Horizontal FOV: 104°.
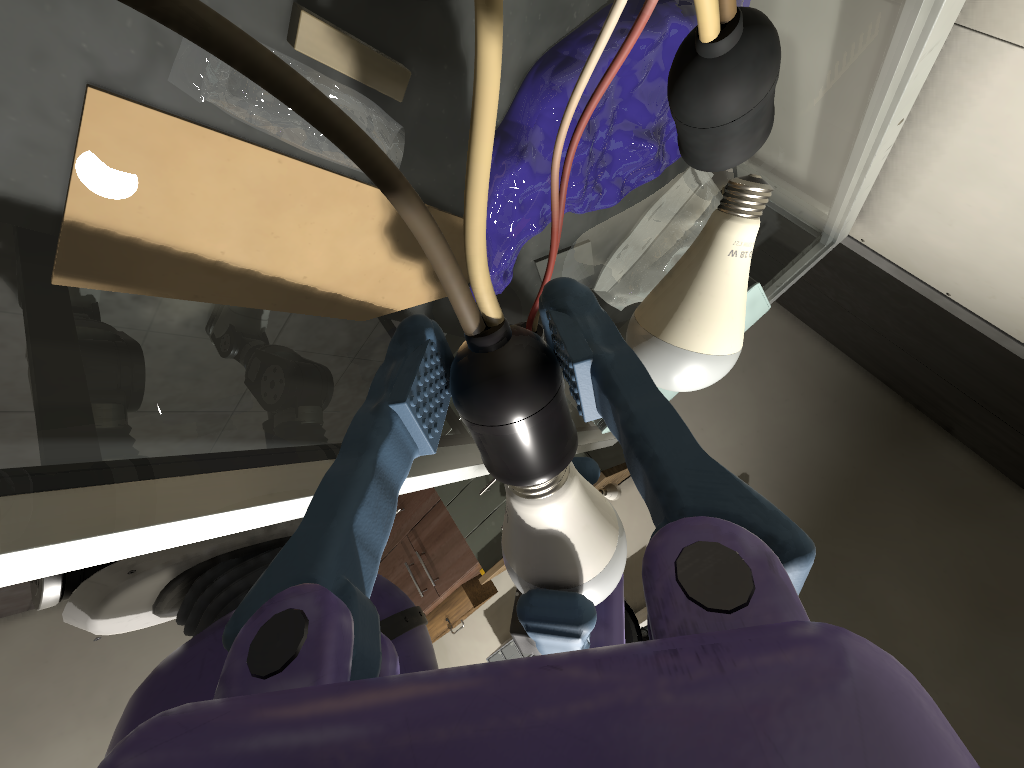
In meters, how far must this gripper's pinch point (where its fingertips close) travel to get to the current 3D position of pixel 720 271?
0.193

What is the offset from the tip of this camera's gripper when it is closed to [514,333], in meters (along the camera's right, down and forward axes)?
(0.006, 0.001, -0.014)

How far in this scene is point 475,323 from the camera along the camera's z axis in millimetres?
113

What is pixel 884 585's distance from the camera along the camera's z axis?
1.322 meters

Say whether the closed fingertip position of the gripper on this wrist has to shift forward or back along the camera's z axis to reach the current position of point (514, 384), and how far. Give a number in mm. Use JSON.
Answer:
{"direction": "back", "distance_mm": 21}

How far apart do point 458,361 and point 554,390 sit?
0.030 meters

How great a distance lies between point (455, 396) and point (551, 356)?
0.105 ft

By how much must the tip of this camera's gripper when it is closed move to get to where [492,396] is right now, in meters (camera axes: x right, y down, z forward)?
(0.000, 0.020, -0.020)

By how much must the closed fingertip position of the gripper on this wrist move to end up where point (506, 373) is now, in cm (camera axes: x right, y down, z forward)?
(0.4, 1.3, -2.1)

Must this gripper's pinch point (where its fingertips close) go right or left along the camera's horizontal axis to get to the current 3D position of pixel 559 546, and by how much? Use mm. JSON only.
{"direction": "right", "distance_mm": 24}

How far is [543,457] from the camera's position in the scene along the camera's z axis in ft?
0.430

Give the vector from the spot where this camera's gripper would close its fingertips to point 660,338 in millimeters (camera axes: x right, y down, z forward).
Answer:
(109, -16, 143)

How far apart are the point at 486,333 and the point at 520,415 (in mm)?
26

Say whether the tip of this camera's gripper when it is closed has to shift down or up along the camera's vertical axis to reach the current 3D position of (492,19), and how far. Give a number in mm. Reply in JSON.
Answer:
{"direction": "up", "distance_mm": 56}

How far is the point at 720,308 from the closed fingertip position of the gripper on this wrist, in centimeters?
19.4

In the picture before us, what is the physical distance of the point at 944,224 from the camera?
0.471 meters

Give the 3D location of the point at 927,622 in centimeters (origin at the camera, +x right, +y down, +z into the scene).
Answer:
(131.6, 75.6, 126.5)

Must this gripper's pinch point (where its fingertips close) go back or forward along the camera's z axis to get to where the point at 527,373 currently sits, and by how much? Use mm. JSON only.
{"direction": "back", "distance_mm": 20}

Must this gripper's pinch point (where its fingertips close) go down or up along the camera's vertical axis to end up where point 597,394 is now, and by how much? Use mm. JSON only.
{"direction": "down", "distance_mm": 19}

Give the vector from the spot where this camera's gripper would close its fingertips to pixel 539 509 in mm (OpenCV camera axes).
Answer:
(16, 64, 18)
